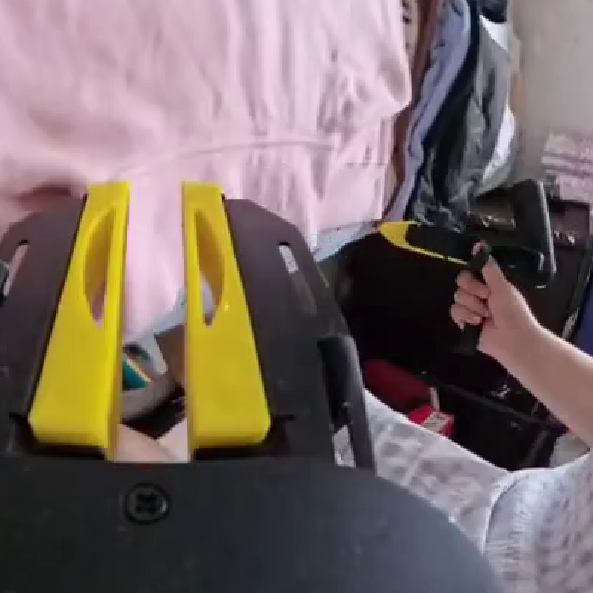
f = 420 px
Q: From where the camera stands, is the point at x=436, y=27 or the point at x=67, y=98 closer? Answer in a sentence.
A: Comparing how far the point at x=436, y=27 and the point at x=67, y=98 are from the camera, the nearer is the point at x=67, y=98.
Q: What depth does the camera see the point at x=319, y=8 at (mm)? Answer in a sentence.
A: In camera coordinates, the point at x=319, y=8 has a depth of 319 mm.
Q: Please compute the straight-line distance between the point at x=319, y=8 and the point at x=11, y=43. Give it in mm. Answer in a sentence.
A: Going straight from the point at x=319, y=8 to the point at x=11, y=43 covers 277 mm.
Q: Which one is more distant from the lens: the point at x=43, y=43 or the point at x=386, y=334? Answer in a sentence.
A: Of the point at x=43, y=43 and the point at x=386, y=334, the more remote from the camera is the point at x=386, y=334.
